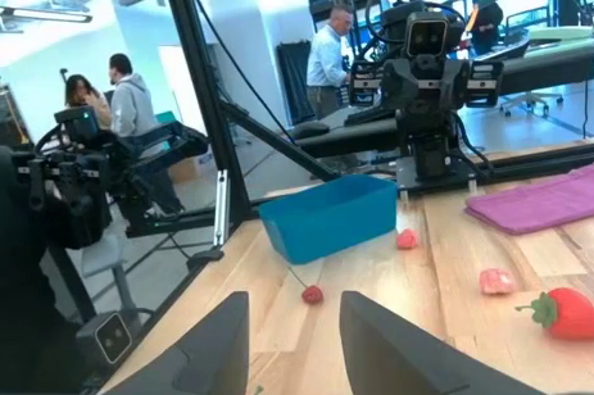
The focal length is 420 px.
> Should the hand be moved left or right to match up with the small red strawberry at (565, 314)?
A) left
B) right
B
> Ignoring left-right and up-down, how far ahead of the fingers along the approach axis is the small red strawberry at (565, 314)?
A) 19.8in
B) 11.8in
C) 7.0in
C
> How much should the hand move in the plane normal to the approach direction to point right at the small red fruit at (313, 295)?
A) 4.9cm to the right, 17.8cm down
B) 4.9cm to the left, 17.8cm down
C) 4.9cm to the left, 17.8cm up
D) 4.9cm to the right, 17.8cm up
A
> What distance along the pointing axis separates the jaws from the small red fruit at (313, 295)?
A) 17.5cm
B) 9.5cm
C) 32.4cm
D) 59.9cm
C
